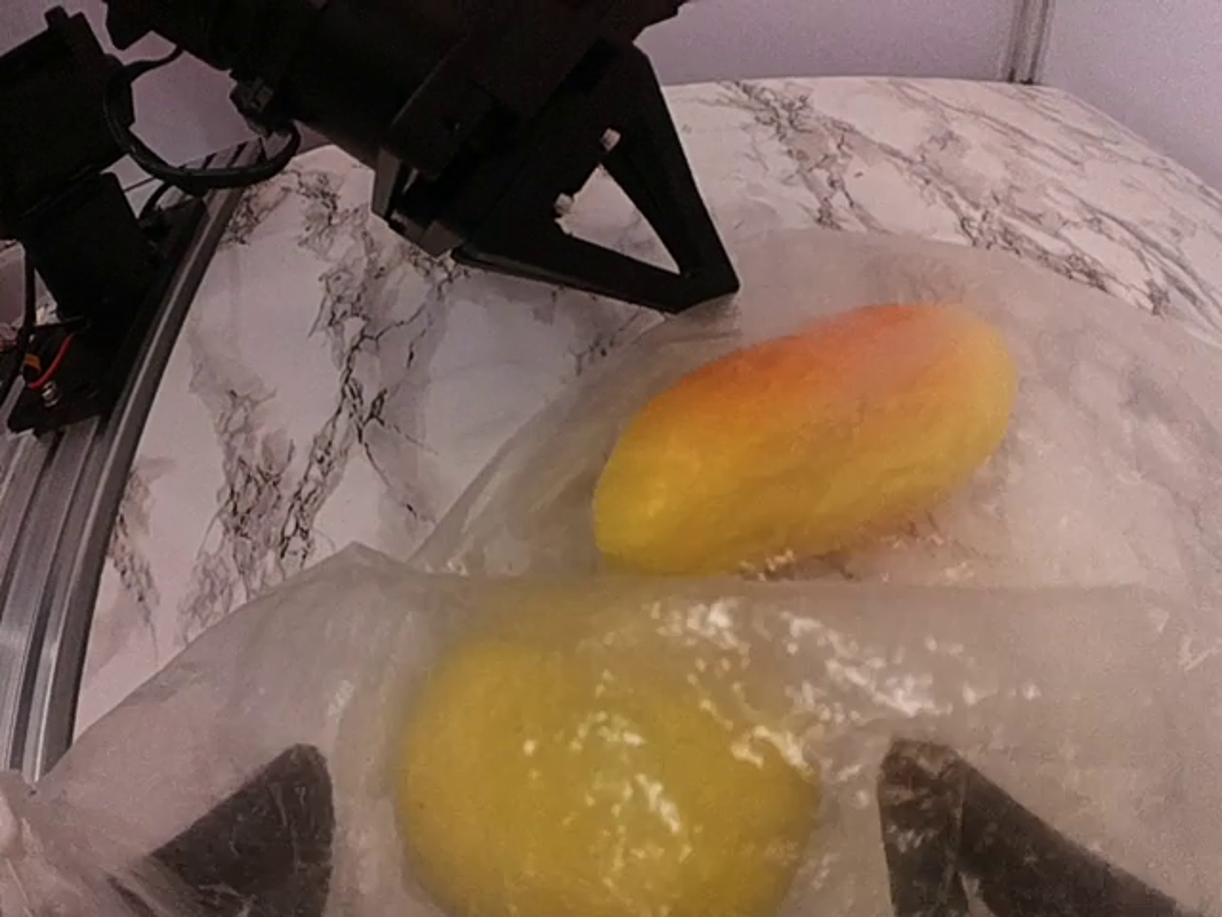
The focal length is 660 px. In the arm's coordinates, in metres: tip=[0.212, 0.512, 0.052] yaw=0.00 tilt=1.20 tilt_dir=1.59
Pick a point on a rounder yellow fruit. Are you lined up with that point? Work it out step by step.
Rounder yellow fruit: at (575, 784)
Spot straight below the gripper: (602, 787)
Error right in the image ≈ -0.004 m
Error up in the image ≈ -0.001 m
Image right, in the arm's axes = (cos(yaw), sin(yaw)) = (cos(0.00), sin(0.00)) = (1.000, 0.000)
Image up, in the arm's axes = (-sin(yaw), cos(yaw)) = (0.000, 1.000)
Move = error right · image right + error up · image up = -0.004 · (1.000, 0.000) + (-0.001) · (0.000, 1.000) = (-0.004, -0.001) m
Target = tip + move = (0.212, 0.512) + (-0.004, -0.001) = (0.208, 0.511) m
Length of the move = √((-0.004)² + (-0.001)²) = 0.004 m
Lined up (within 0.02 m)? 0.004 < 0.02, so yes
